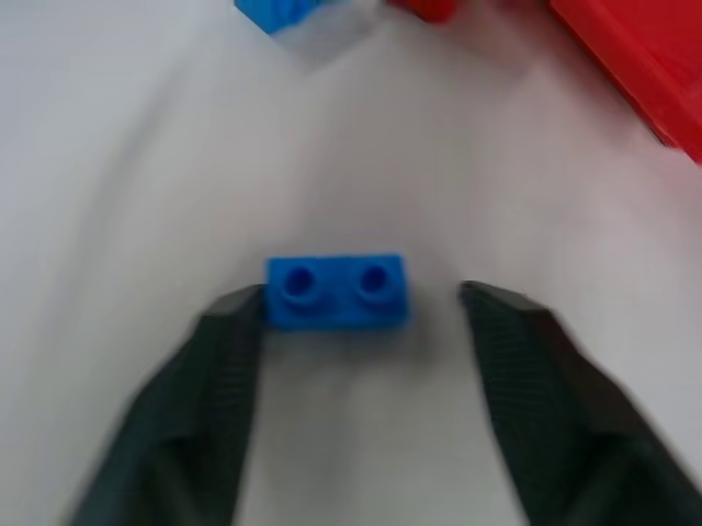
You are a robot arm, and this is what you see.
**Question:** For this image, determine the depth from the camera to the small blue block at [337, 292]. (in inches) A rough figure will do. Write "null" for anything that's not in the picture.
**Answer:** It's roughly 4 in from the lens.

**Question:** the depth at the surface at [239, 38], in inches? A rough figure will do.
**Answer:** It's about 5 in away.

